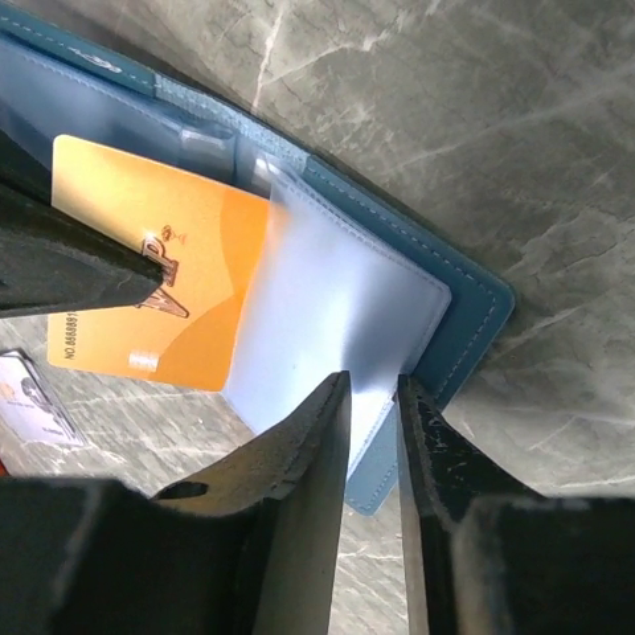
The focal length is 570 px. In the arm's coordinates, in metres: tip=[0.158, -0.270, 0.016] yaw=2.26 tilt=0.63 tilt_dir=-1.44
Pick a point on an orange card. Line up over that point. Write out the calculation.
Orange card: pixel (213, 265)
Going straight down, the gripper lands at: (381, 381)
Error right in the image ≈ -0.050 m
Error up in the image ≈ 0.024 m
Image right, in the arm's axes = (cos(yaw), sin(yaw)) = (cos(2.26), sin(2.26)) = (-0.636, 0.772)
Image up, in the arm's axes = (-sin(yaw), cos(yaw)) = (-0.772, -0.636)
Move = error right · image right + error up · image up = -0.050 · (-0.636, 0.772) + 0.024 · (-0.772, -0.636) = (0.013, -0.054) m
Goal = tip + move = (0.158, -0.270) + (0.013, -0.054) = (0.171, -0.324) m
Distance to move = √(0.013² + (-0.054)²) = 0.056 m
Lined up to begin with (within 0.02 m)? 0.056 ≥ 0.02, so no
